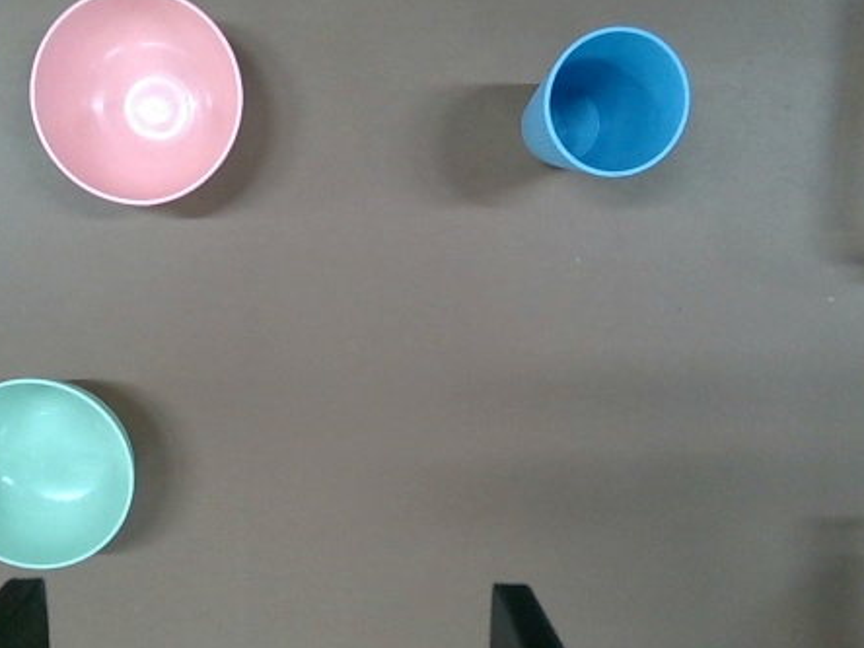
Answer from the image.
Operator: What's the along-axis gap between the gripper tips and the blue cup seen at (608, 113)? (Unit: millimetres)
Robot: Roughly 364 millimetres.
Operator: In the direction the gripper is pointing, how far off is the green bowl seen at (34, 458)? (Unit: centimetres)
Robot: 39.2 centimetres forward.
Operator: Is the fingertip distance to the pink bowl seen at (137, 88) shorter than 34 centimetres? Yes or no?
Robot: No
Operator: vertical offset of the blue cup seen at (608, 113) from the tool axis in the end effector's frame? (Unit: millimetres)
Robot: Go 163 millimetres up.
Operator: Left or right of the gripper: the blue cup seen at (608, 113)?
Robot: Going by the photo, right.
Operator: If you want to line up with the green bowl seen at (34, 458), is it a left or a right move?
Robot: It's left for the green bowl seen at (34, 458).
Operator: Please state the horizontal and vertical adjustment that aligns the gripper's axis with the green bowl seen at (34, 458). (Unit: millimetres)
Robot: Shift 204 millimetres left and 85 millimetres down.
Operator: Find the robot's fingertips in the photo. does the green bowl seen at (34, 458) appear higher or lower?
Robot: In the photo, the green bowl seen at (34, 458) appears higher than the robot's fingertips.
